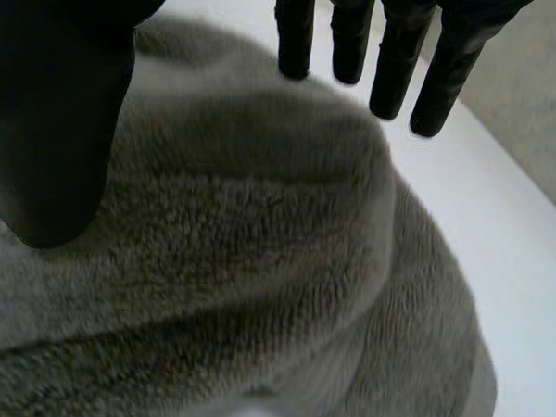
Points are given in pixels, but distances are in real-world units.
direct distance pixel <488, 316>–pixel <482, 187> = 23.6 cm
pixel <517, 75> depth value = 66.5 cm
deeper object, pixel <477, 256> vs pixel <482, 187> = pixel <482, 187>
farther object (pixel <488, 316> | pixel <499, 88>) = pixel <499, 88>
